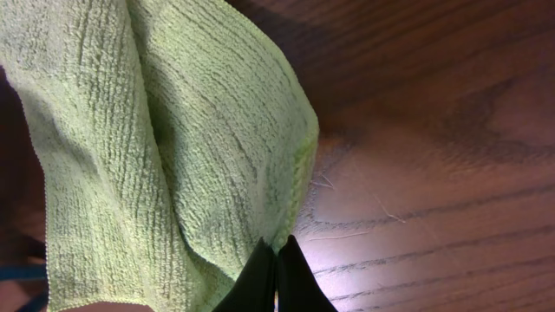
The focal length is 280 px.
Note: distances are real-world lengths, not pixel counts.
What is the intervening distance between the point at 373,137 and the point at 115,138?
5.44 inches

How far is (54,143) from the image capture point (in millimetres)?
175

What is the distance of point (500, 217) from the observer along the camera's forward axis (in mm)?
140

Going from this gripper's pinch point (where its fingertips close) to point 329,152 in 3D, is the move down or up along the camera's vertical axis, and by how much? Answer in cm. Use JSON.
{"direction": "up", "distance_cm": 3.6}

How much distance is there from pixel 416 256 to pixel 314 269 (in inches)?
2.21

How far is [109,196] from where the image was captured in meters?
0.164

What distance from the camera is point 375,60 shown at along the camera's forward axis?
5.58 inches

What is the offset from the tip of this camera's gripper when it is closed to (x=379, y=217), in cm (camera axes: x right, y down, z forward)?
(5.7, -0.1, 5.7)

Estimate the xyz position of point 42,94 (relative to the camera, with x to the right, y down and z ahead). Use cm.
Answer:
(-13.7, -3.6, 16.5)

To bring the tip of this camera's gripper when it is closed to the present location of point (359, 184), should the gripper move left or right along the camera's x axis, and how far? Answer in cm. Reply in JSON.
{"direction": "right", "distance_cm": 4.6}

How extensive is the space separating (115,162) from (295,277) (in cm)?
13.0

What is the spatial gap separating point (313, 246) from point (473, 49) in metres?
0.129

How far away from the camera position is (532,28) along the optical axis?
0.127m

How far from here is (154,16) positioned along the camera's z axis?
15.3 cm

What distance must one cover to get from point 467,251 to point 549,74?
92mm

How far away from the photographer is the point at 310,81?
0.149 meters

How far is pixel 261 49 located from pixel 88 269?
0.180 meters

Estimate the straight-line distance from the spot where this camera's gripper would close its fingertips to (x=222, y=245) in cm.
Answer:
6.5

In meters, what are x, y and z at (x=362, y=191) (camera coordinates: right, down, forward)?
(0.047, 0.020, 0.152)

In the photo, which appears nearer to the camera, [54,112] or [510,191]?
[510,191]

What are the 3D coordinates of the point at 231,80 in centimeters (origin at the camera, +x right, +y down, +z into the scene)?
(-2.3, -4.0, 15.0)

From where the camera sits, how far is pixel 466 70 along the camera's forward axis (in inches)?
5.29

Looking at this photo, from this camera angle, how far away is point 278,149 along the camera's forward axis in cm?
14.3

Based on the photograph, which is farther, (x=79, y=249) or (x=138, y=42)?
(x=79, y=249)
